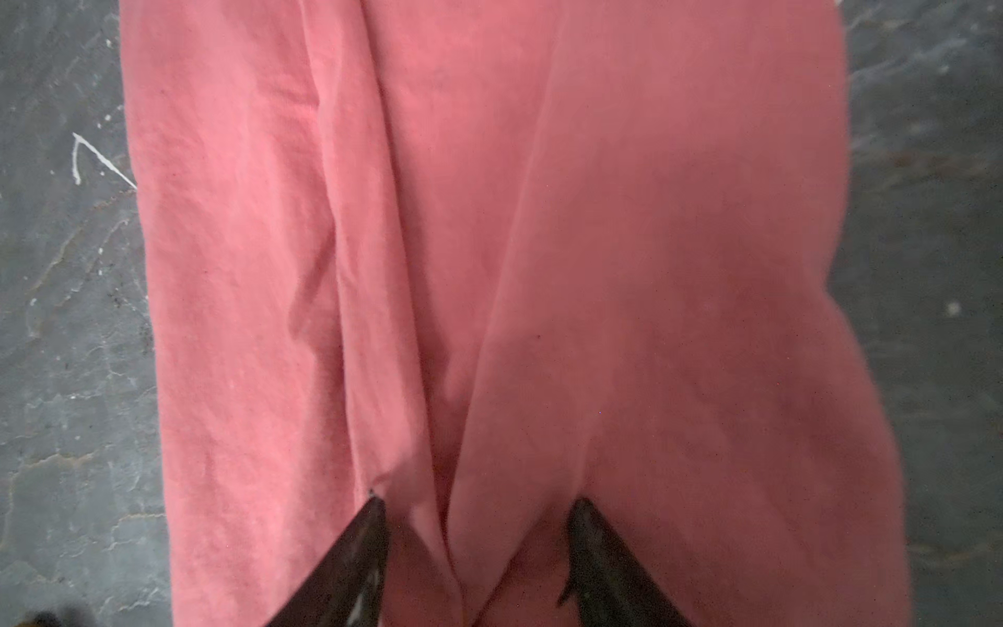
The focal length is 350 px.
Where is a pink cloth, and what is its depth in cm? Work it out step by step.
Position in the image: (492, 218)
Edges: (151, 313), (840, 313)
Size in the image = 840 - 151 = 689 px
Actual size: about 22.2 cm
Distance = focal length * actual size / size in the image = 350 * 22.2 / 689 = 11.3 cm
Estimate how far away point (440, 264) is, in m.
0.106
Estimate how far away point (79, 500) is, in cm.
17.5
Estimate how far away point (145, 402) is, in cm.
15.9
